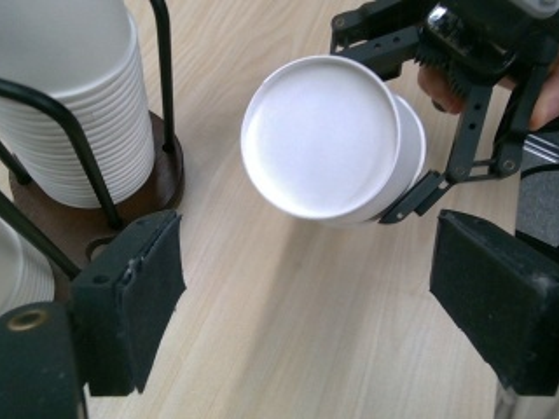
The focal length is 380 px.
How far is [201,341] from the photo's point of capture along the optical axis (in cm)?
22.4

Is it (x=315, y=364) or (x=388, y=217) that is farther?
(x=315, y=364)

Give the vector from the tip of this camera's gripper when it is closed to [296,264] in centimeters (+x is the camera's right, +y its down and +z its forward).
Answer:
(0.4, 3.0, 14.4)

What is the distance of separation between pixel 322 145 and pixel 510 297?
0.077 metres

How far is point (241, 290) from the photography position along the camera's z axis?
24.2cm

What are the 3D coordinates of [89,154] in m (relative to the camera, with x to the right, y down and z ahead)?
(-0.081, -0.024, 0.160)

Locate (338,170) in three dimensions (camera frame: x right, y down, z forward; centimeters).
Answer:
(2.0, -1.3, 13.0)

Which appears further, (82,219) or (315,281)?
(315,281)

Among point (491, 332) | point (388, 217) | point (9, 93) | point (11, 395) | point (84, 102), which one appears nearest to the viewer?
point (11, 395)

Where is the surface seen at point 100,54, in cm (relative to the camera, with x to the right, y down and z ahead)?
(-7.2, -6.2, 14.9)

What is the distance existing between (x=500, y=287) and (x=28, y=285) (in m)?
0.195

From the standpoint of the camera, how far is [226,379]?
0.218 m

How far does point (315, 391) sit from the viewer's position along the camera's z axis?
0.739 ft

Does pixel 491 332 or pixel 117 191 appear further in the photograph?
pixel 117 191

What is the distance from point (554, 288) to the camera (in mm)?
65

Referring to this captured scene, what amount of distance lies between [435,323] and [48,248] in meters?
0.238

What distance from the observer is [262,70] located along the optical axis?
0.329 m

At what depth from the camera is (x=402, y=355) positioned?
0.246m

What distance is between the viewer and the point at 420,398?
236 mm

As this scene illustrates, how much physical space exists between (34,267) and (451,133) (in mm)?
337

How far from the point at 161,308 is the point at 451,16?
7.41 inches

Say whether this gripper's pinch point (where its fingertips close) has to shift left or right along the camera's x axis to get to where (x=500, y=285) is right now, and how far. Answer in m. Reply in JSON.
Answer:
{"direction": "right", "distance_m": 0.037}

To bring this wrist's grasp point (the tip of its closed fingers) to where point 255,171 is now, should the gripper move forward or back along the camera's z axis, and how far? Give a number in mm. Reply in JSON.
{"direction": "forward", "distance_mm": 22}

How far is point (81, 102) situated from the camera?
156mm

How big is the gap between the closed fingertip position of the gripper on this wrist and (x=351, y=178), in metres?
0.029

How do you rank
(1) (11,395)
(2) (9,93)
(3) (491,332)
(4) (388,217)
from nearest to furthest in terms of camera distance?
1. (1) (11,395)
2. (3) (491,332)
3. (2) (9,93)
4. (4) (388,217)

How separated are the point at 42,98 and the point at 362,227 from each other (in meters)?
0.214
